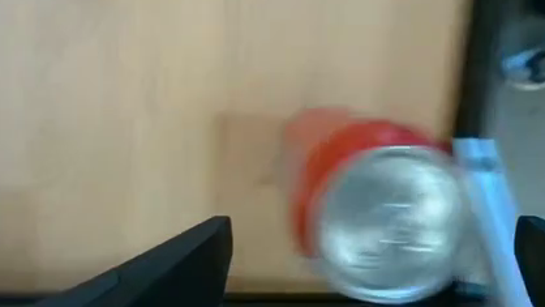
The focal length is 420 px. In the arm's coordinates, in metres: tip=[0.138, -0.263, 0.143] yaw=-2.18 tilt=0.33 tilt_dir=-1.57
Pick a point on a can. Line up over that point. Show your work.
Can: pixel (374, 186)
Going straight down, the gripper lands at: (330, 198)
Error right in the image ≈ 0.016 m
Error up in the image ≈ 0.004 m
Image right, in the arm's axes = (cos(yaw), sin(yaw)) = (cos(-2.18), sin(-2.18)) = (-0.572, -0.820)
Image up, in the arm's axes = (-sin(yaw), cos(yaw)) = (0.820, -0.572)
Move = error right · image right + error up · image up = 0.016 · (-0.572, -0.820) + 0.004 · (0.820, -0.572) = (-0.006, -0.015) m
Target = tip + move = (0.138, -0.263) + (-0.006, -0.015) = (0.132, -0.278) m
Length of the move = √((-0.006)² + (-0.015)²) = 0.016 m
Lined up before the move (within 0.02 m)? 0.016 < 0.02, so yes
